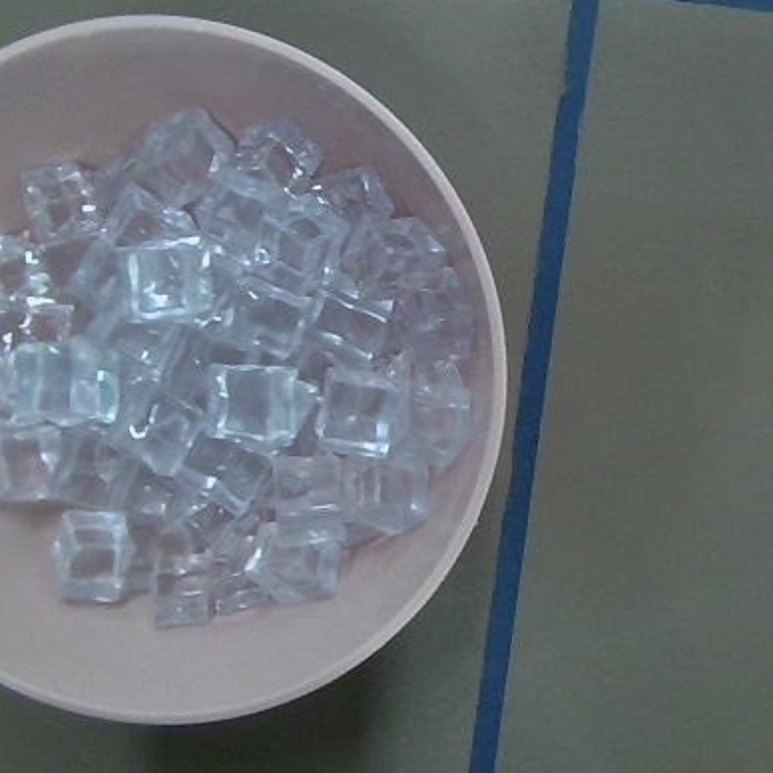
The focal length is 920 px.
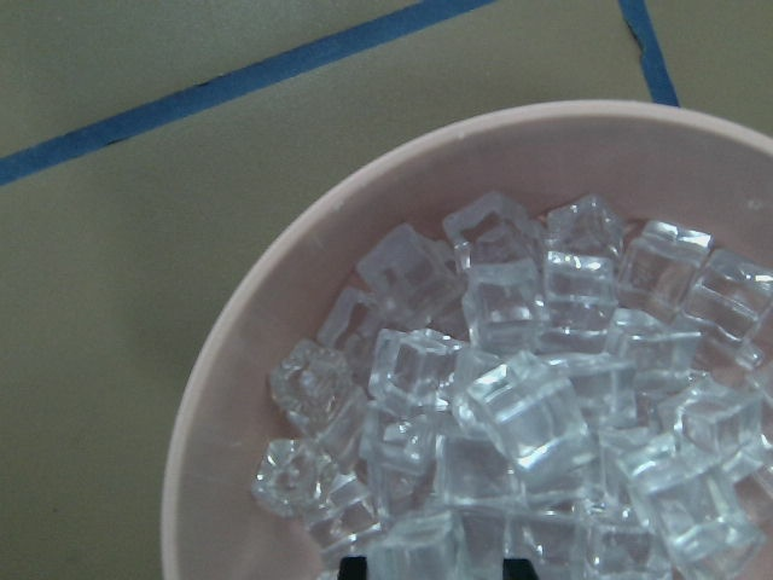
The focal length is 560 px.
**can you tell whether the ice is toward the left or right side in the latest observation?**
right

